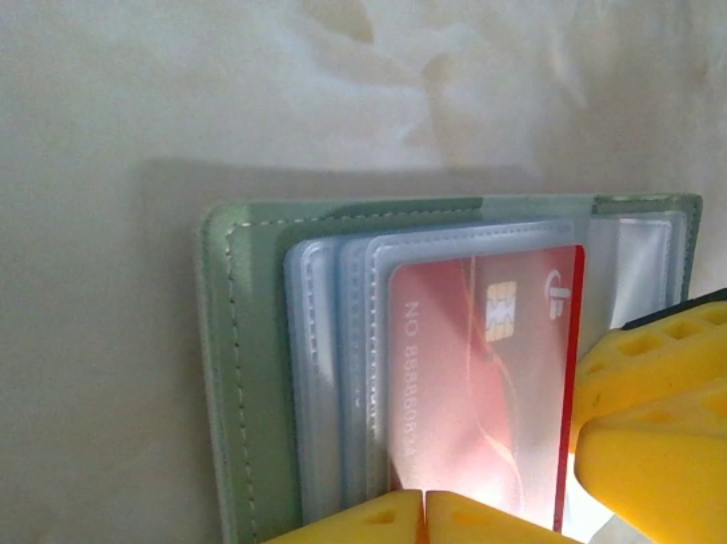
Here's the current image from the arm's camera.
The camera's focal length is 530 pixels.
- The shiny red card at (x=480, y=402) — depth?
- The shiny red card at (x=480, y=402) sits about 99 mm away.
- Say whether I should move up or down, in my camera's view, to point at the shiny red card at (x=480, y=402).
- It's up.
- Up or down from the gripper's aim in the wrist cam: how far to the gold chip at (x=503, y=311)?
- Looks like 31 mm up.
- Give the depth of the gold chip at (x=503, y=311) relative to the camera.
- Estimated at 99 mm.
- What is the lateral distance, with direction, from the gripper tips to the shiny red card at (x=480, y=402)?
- Roughly 11 mm right for the shiny red card at (x=480, y=402).
